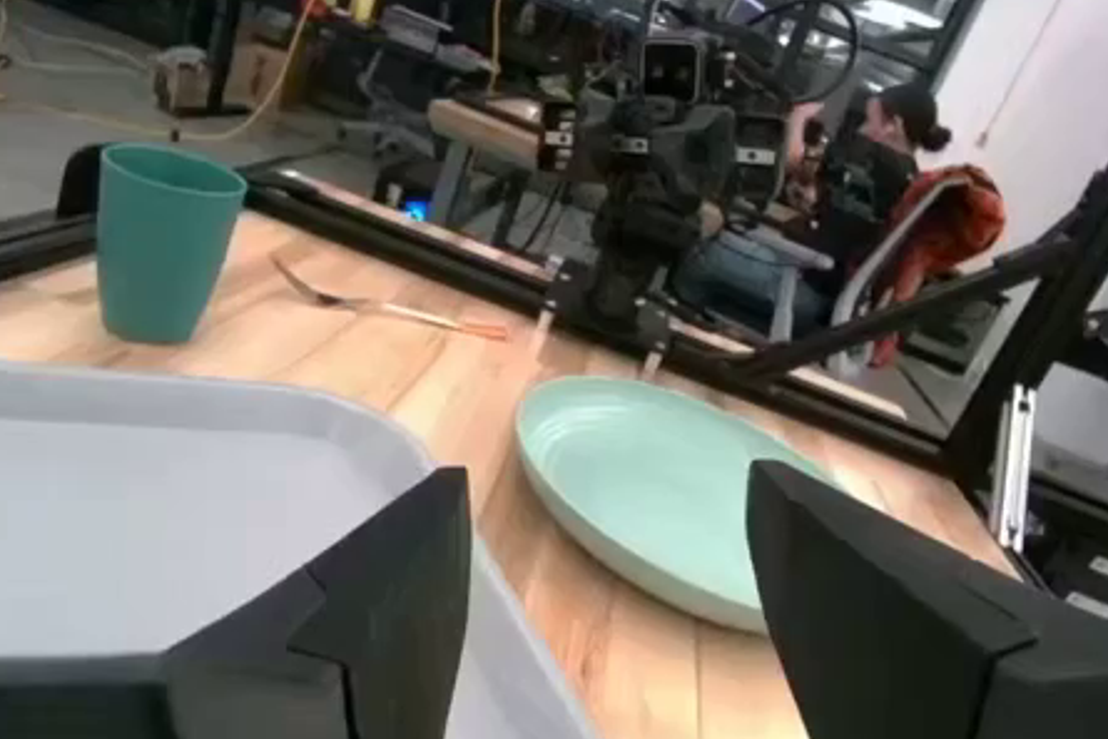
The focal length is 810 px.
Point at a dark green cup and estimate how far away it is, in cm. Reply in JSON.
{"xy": [168, 192], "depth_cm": 43.7}
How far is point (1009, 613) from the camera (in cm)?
6.5
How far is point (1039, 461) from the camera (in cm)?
79.0
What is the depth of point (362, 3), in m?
4.68
